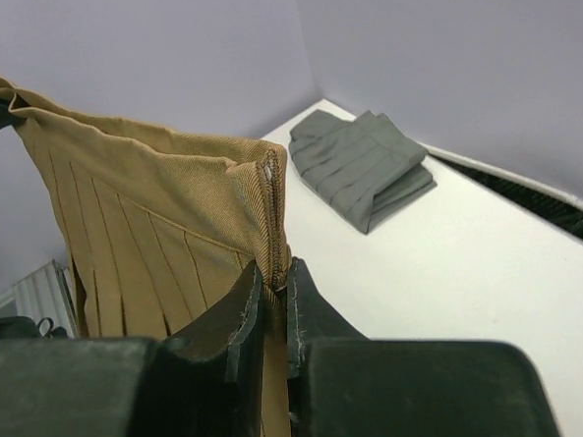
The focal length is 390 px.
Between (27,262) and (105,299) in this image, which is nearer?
(105,299)

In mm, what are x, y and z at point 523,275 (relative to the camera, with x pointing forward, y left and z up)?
(586, -351, -86)

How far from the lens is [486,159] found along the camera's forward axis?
74.1 cm

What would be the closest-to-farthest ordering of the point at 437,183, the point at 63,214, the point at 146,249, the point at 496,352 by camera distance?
the point at 496,352 < the point at 146,249 < the point at 63,214 < the point at 437,183

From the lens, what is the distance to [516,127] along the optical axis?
64.4 cm

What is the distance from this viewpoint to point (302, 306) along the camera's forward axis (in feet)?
0.32

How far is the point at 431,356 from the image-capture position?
33 mm

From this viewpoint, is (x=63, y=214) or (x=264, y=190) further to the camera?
(x=63, y=214)

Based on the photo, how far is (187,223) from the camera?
0.19 metres

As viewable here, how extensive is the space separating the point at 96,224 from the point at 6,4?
549 mm

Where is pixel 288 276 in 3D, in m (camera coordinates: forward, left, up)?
(0.124, 0.001, -0.018)

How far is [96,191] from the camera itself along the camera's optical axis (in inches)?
9.93

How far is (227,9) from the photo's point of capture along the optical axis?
782 millimetres

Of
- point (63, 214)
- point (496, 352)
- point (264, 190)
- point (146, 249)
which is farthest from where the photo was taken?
point (63, 214)

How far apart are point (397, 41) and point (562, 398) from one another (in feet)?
2.02

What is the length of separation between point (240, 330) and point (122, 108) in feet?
2.62

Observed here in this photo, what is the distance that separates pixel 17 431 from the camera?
30 millimetres

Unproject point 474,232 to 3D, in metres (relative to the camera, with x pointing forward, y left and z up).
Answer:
(0.655, -0.308, -0.023)

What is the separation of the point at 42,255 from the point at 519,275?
92.7cm

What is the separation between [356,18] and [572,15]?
0.38 metres

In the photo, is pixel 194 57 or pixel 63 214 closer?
pixel 63 214

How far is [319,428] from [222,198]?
5.30 inches

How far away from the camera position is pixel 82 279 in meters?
0.29
